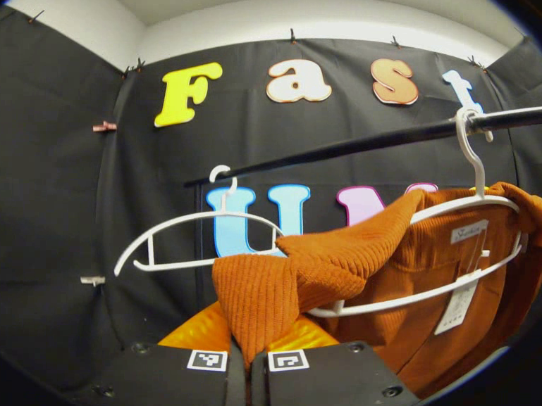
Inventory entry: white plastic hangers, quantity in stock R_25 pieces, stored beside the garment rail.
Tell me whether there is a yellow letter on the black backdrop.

Yes, a yellow letter F is on the backdrop.

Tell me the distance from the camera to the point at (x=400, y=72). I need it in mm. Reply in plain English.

Looks like 643 millimeters.

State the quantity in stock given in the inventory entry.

R_25 pieces

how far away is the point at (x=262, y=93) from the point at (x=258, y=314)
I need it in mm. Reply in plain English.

My estimate is 812 millimeters.

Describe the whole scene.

A gripper with two black jaws is holding part of an orange-brown ribbed garment that hangs on a white hanger. Another white hanger, which looks empty, hangs from the same dark rail. Behind them is a black backdrop decorated with colorful letters.

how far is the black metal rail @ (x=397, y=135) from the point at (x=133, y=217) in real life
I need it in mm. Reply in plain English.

Looks like 887 millimeters.

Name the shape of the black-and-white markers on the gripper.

Roughly square

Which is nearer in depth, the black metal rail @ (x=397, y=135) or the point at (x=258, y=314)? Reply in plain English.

That's the point at (x=258, y=314).

